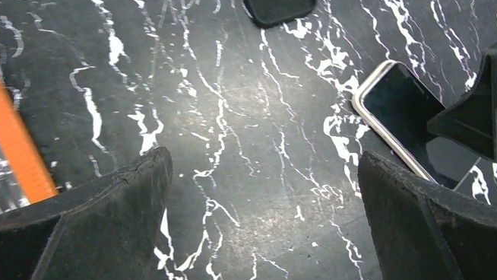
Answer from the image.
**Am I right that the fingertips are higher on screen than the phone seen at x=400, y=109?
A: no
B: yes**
A

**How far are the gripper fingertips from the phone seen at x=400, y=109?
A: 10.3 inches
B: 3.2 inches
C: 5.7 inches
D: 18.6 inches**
A

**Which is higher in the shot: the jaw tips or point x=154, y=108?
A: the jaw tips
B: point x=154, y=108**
B

